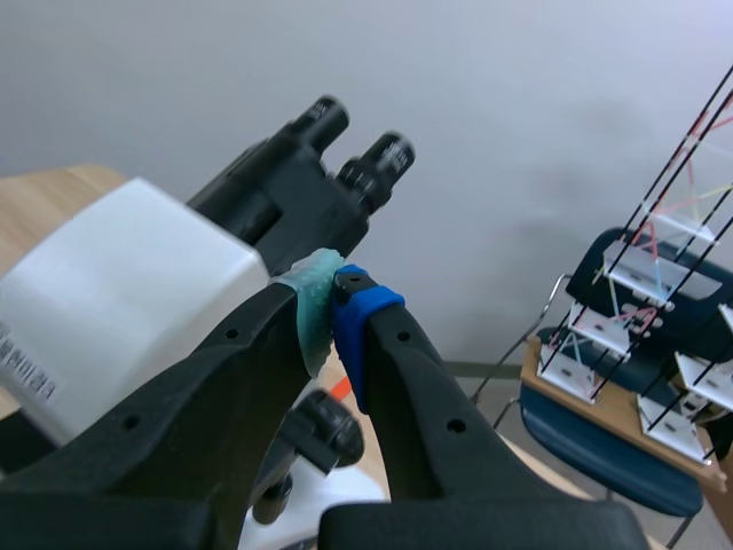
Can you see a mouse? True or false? False
